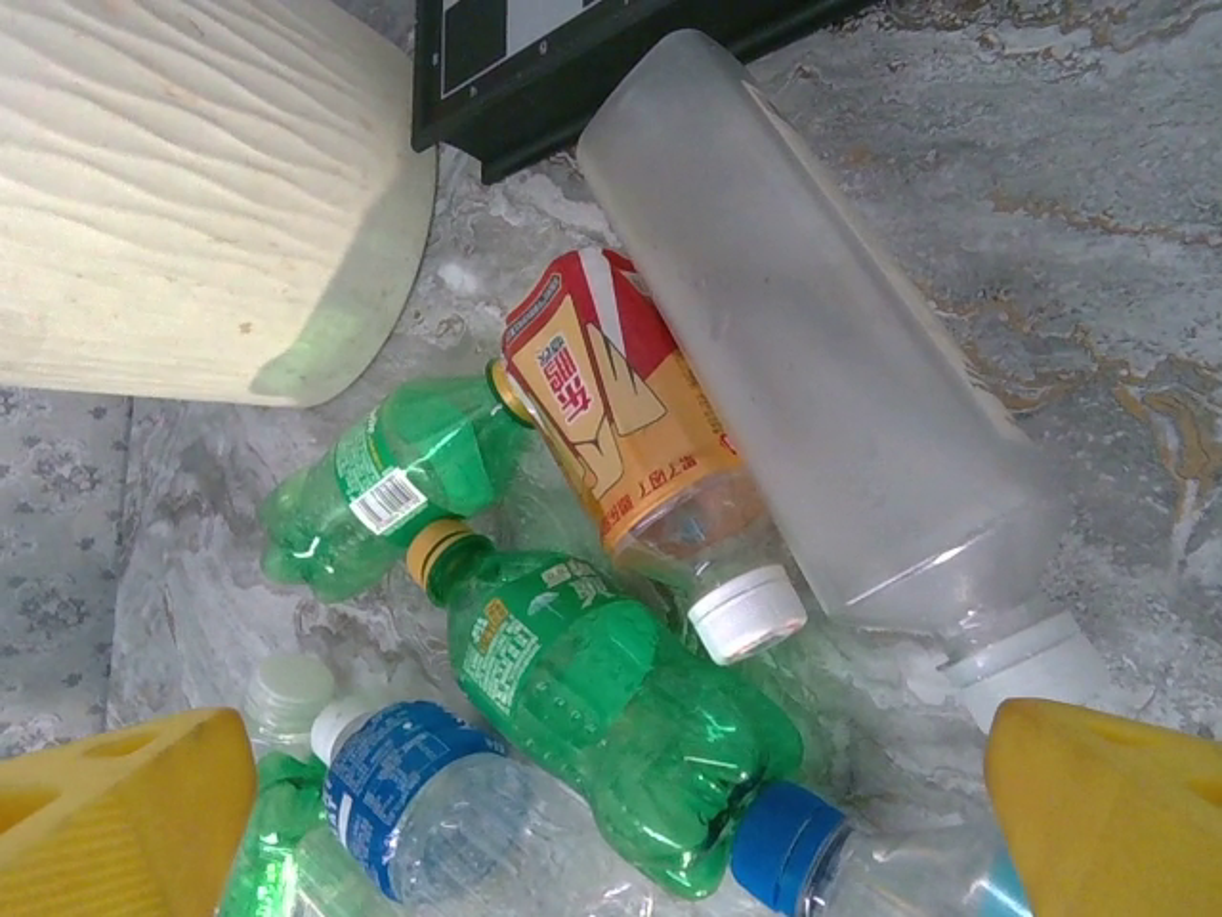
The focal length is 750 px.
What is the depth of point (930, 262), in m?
0.218
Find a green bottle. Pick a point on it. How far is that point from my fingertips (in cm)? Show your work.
Where the fingertips would meet: pixel (622, 741), depth ≈ 9.3 cm
Green bottle: pixel (669, 744), depth ≈ 20.0 cm
Ahead = object depth − fingertip depth = 20.0 − 9.3 = 10.7 cm
Right of the fingertips ≈ 1.4 cm
Down from the fingertips ≈ 4.1 cm
Straight-line distance = √(ahead² + right² + down²) = √(10.7² + 1.4² + 4.1²) = 11.5 cm
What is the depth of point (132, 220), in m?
0.280
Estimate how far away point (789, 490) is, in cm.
18.1
